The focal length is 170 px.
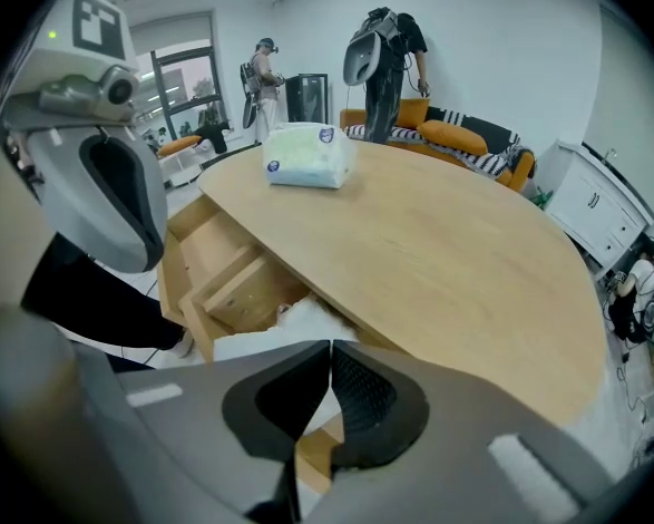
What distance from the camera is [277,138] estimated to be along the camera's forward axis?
0.217 meters

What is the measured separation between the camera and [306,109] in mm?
1799

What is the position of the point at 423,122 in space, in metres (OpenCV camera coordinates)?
(0.921, -1.351, 1.186)

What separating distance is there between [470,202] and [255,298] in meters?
0.358

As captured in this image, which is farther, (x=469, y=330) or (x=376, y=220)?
(x=376, y=220)

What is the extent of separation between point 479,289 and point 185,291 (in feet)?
1.364

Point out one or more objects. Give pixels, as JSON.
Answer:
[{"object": "white cabinet", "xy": [592, 204]}, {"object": "orange sofa", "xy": [520, 173]}]

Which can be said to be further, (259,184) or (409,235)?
(259,184)

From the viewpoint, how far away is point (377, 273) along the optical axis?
14.0cm

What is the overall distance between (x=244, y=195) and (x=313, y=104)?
2.525 metres

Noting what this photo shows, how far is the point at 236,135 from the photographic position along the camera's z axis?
213.5 centimetres

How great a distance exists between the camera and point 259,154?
1.429ft

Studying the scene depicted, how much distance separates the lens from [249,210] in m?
0.223

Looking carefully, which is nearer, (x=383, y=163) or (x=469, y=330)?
(x=469, y=330)

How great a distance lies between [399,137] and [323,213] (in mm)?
1447

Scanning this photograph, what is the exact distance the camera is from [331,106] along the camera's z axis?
1853mm

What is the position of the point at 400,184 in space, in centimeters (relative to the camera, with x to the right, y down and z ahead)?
(12.0, -12.7, 24.7)

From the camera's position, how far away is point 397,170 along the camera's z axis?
29.0cm
